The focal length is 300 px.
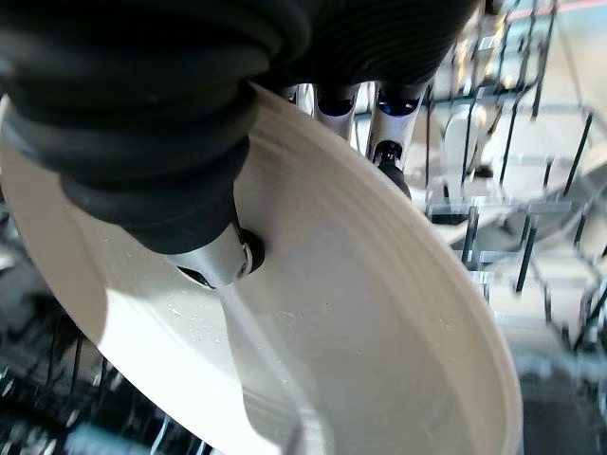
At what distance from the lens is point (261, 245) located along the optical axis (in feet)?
0.401

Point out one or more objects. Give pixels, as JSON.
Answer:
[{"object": "plate", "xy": [370, 323]}]

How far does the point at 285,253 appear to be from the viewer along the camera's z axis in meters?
0.119

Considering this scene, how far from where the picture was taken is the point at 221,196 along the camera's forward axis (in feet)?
0.254

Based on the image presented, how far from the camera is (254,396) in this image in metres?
0.186

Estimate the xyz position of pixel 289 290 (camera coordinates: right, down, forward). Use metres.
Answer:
(0.000, 0.021, 0.131)

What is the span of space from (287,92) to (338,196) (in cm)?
4.1

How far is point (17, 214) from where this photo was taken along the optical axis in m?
0.151

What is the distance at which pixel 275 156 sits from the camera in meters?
0.089

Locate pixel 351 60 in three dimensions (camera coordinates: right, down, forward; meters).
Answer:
(0.017, -0.051, 0.084)

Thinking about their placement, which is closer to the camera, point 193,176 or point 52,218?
point 193,176

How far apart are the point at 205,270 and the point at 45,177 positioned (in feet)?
0.361

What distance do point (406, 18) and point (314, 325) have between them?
0.112 m

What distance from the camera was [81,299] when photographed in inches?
6.99

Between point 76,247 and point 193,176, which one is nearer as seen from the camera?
point 193,176

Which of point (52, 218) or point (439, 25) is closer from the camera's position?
point (439, 25)

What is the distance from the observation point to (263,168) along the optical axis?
0.311ft
